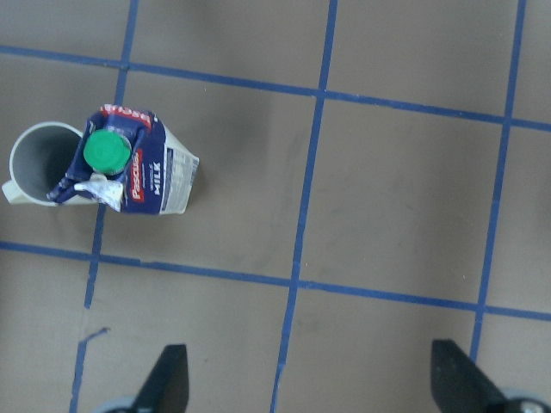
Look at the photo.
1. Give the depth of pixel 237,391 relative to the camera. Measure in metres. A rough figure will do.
0.49 m
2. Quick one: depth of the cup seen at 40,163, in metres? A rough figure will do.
0.42 m
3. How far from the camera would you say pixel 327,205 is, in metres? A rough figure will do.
0.49 m
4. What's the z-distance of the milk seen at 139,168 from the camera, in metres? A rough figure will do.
0.32 m
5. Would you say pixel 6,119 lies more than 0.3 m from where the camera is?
yes
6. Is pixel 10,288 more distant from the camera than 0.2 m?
yes
